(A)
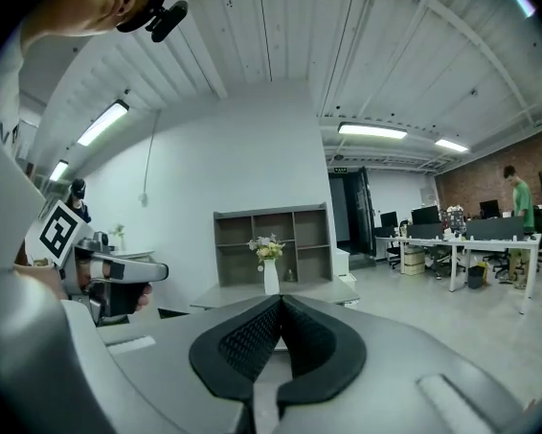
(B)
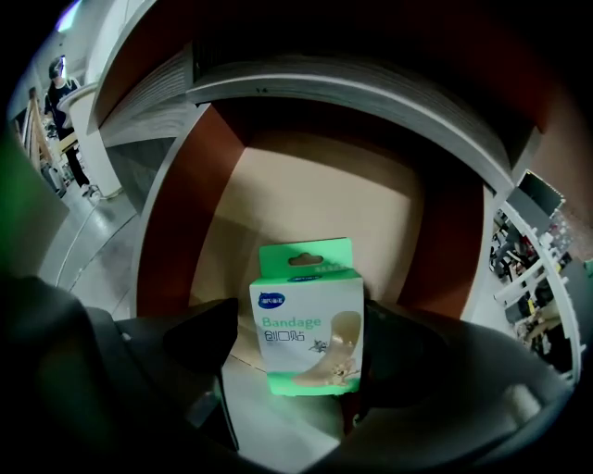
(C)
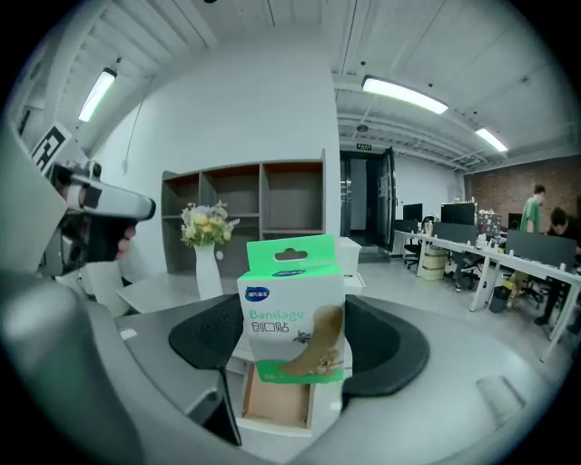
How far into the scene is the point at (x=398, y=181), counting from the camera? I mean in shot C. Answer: That's 2.79 meters.
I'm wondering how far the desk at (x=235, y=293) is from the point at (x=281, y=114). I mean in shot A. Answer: Just about 1.64 meters.
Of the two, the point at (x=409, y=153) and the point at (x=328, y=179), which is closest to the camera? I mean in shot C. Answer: That would be the point at (x=328, y=179).
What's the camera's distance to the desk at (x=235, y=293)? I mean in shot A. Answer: About 0.91 meters from the camera.
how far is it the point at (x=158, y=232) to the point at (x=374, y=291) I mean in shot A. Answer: Around 3.09 meters, point to point.
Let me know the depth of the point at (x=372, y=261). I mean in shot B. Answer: Somewhere near 0.10 meters.
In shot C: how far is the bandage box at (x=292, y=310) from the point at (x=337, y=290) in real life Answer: They're about 0.03 meters apart.
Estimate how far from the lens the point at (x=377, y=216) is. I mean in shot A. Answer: 3.40 meters from the camera.
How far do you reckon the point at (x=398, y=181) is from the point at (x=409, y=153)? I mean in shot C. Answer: It's about 0.78 meters.
